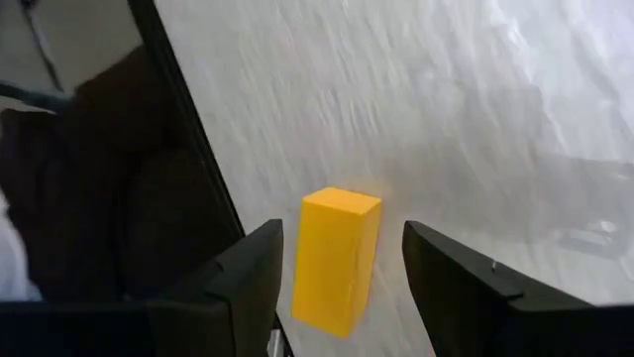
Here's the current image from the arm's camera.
Along the gripper's pointing direction, the yellow wooden block at 337,258 lies ahead of the fingertips by 2.4 cm.
Aiming the end effector at the yellow wooden block at 337,258 requires, in the camera image, a move down.
The arm's lateral step to align the jaws with the yellow wooden block at 337,258 is 0.2 cm to the left.
